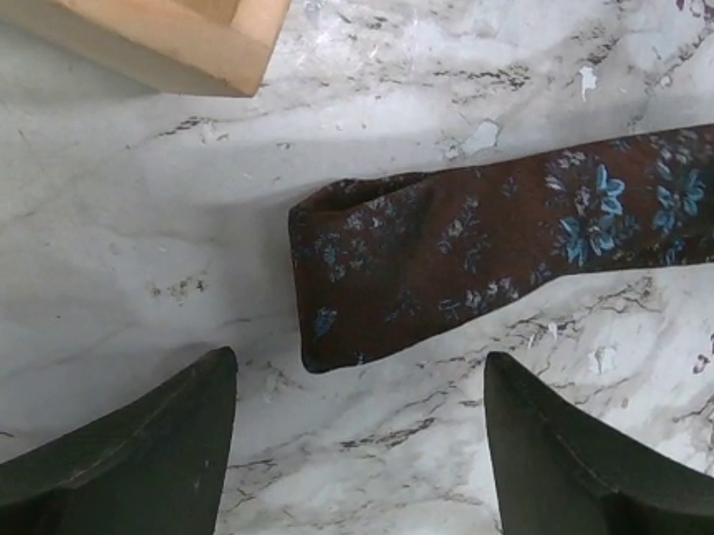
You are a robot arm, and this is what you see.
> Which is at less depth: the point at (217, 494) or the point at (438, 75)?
The point at (217, 494)
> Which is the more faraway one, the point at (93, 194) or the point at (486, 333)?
The point at (486, 333)
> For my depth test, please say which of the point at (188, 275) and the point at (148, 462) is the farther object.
The point at (188, 275)
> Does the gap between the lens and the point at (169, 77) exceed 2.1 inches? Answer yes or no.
Yes
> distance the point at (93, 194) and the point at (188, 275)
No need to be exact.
Roughly 1 inch
